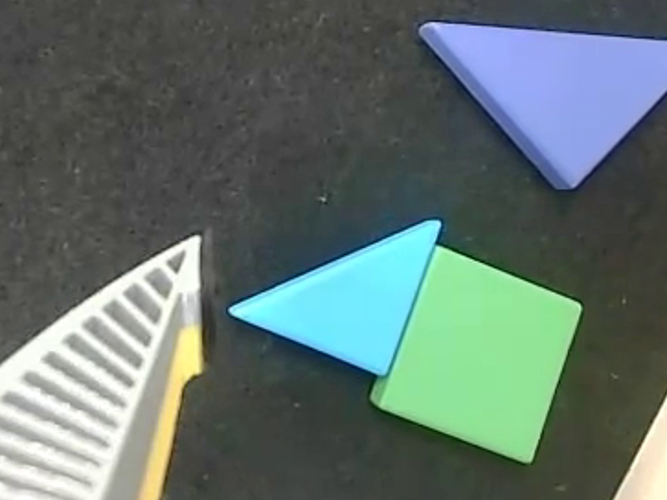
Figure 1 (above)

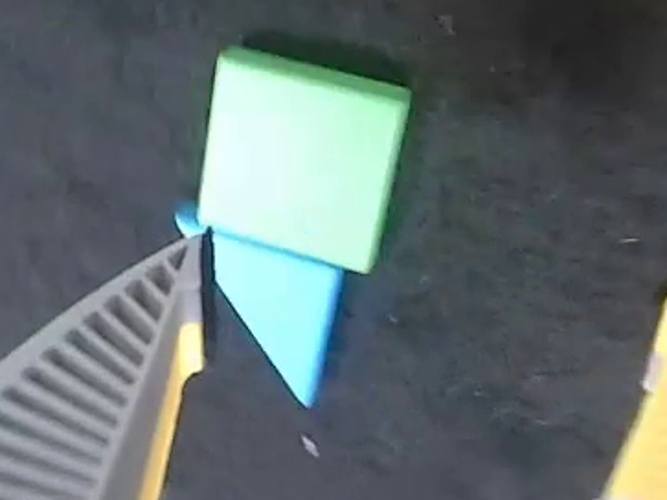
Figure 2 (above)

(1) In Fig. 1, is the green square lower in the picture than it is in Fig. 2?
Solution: Yes.
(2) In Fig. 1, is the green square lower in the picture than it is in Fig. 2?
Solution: Yes.
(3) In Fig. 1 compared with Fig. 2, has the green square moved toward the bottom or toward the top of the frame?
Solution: Toward the bottom.
